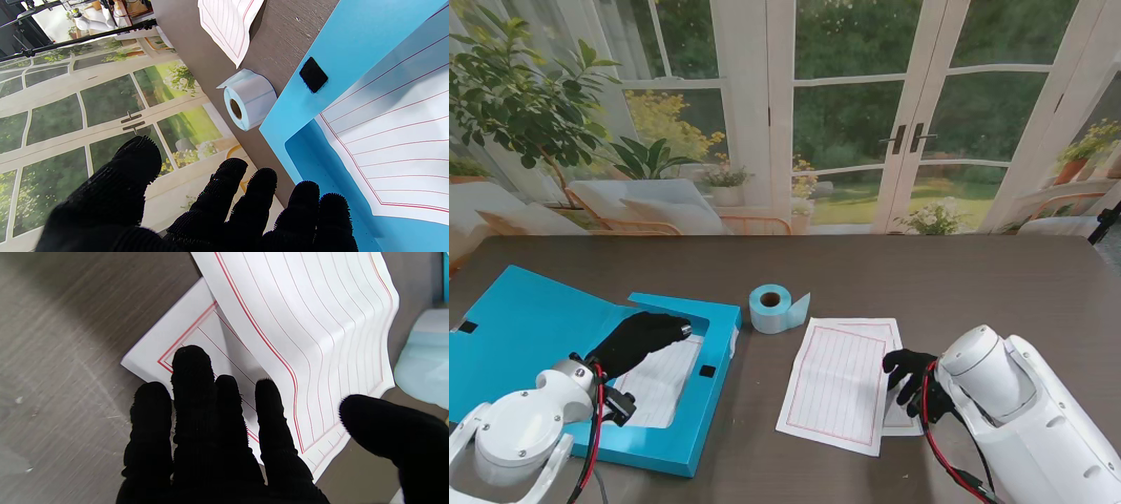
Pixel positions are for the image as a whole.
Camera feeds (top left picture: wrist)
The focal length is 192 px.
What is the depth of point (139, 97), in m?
0.70
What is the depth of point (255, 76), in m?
0.33
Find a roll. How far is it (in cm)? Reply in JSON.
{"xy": [247, 101], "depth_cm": 31.1}
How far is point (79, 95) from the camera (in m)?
0.71
